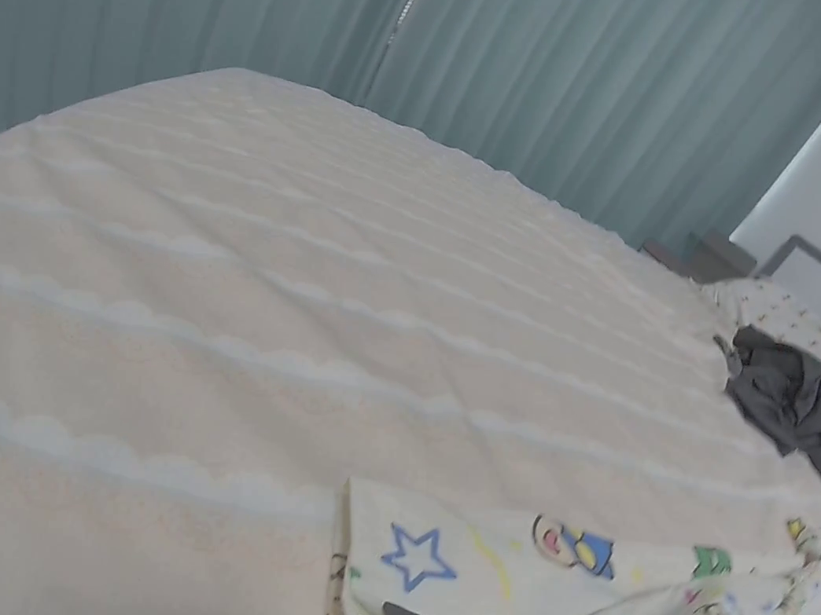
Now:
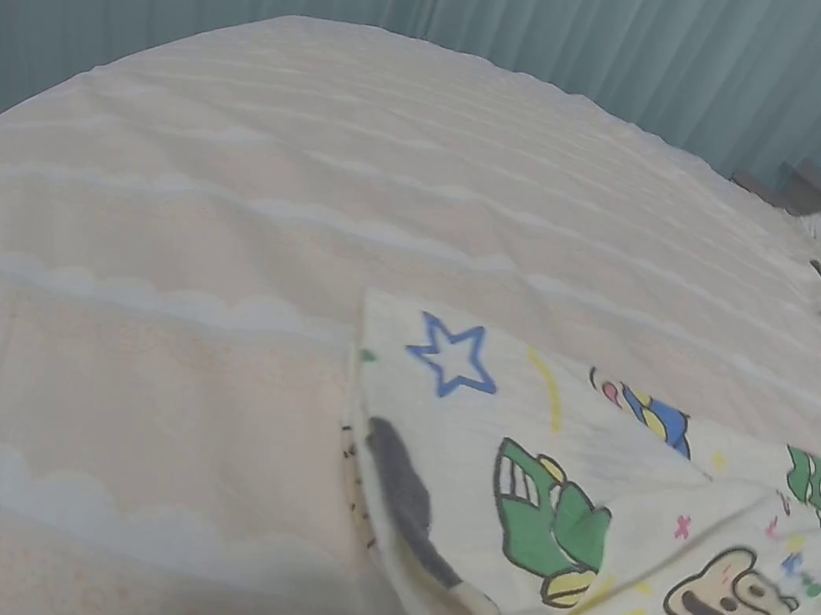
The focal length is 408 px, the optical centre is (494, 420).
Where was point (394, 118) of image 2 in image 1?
[339, 220]
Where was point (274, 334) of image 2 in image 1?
[263, 507]
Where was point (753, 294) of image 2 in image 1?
[663, 388]
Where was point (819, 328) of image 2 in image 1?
[721, 408]
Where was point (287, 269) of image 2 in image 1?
[262, 430]
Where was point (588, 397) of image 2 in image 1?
[530, 562]
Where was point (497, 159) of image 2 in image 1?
[436, 270]
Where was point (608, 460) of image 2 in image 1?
[551, 604]
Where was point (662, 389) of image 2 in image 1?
[590, 517]
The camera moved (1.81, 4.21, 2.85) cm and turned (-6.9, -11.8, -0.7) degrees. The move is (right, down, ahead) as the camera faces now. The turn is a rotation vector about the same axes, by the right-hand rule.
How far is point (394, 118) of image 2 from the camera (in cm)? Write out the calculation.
Same point in image 1: (339, 220)
Lens distortion: too large to triangulate
Depth by eye ~ 29.4 cm
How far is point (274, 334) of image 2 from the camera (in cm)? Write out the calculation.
Same point in image 1: (263, 507)
Lens distortion: too large to triangulate
Depth by eye ~ 12.4 cm
